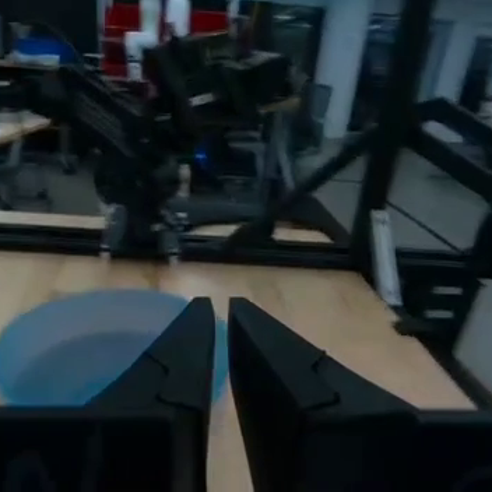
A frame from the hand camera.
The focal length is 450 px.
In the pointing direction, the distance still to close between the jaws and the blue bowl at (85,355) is 9 inches.
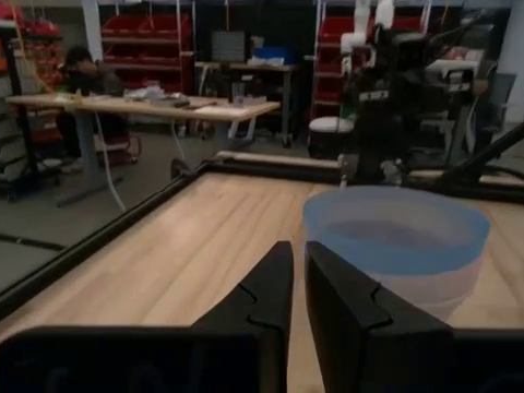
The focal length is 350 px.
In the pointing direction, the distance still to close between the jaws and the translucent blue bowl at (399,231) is 11 inches.
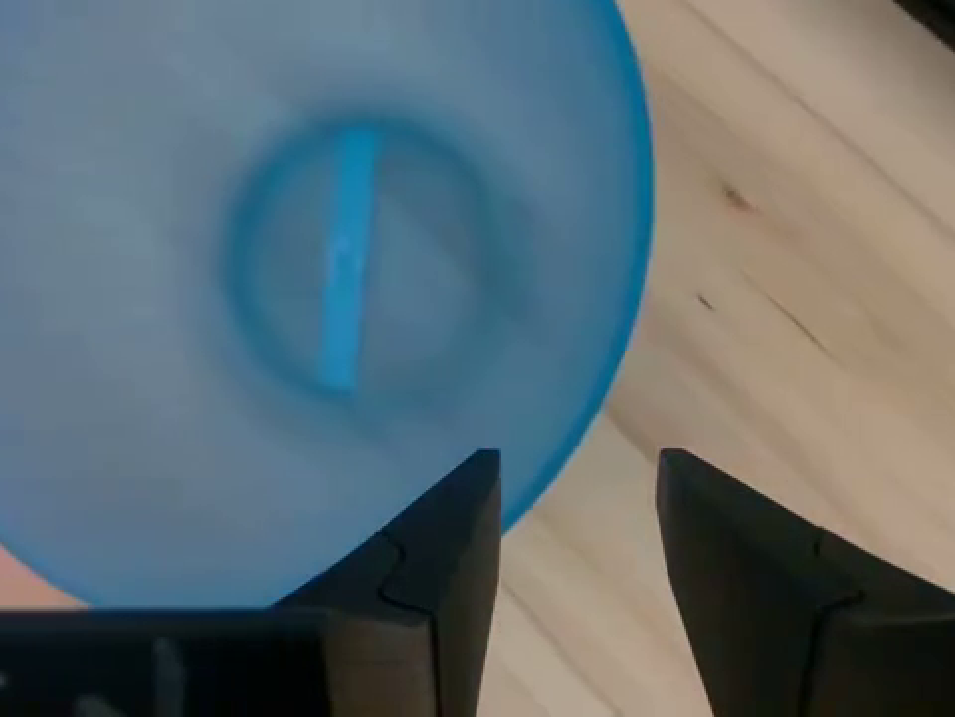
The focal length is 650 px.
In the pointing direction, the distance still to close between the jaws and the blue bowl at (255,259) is 4 inches.
